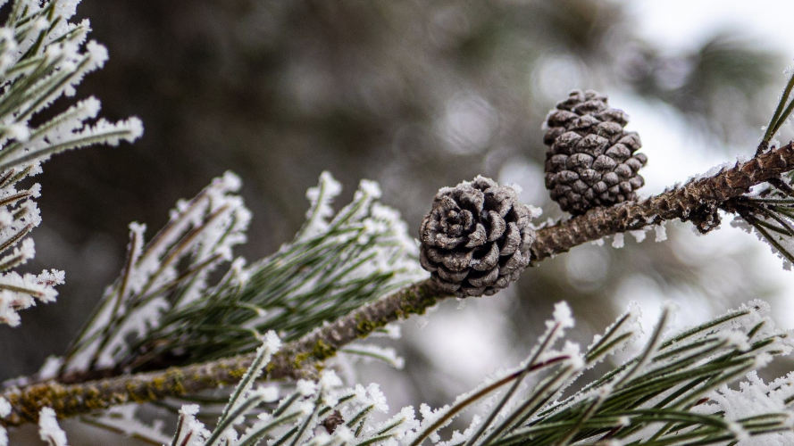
Quick check: width of the pine cone at (590, 154)?
3.3 centimetres
the depth at the pine cone at (590, 154)?
21.9 centimetres
